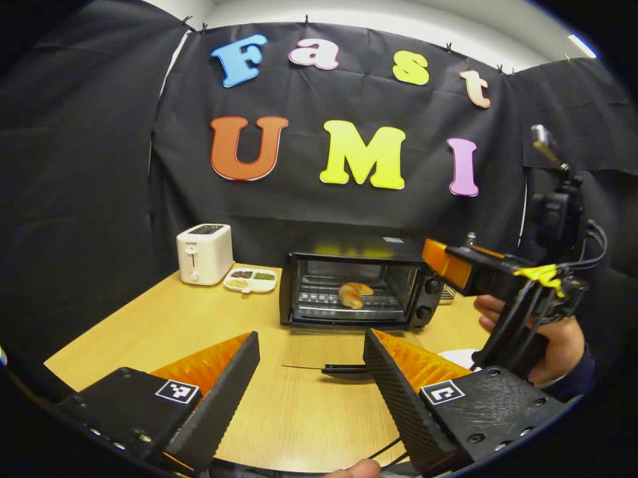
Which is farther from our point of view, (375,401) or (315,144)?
(315,144)

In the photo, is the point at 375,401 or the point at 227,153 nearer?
the point at 375,401

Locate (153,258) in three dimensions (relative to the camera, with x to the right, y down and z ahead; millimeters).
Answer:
(-675, 94, 807)

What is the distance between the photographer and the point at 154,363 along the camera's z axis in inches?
10.87

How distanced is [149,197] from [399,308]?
942 mm

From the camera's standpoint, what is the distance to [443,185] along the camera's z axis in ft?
2.751

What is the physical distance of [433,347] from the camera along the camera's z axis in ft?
1.289

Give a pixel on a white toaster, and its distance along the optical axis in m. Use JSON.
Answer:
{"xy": [204, 254], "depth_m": 0.555}

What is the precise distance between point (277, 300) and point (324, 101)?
81.5 cm

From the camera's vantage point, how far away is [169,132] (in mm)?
707

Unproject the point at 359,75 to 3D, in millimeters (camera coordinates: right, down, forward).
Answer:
(171, -766, 761)

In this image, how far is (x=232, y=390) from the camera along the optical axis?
87mm

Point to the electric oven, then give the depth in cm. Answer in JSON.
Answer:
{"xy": [357, 289], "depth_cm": 52.0}

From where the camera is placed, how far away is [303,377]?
0.323 meters

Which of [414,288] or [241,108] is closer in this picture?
[414,288]

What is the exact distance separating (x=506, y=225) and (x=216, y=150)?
129.5 cm

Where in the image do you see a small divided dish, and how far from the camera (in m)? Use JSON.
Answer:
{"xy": [250, 279], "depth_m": 0.632}

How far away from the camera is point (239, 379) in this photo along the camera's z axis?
0.099 m

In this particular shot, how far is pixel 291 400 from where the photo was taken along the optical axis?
0.269 metres

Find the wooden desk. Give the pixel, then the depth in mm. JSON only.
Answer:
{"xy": [169, 324], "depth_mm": 394}

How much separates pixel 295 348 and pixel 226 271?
1.247 ft
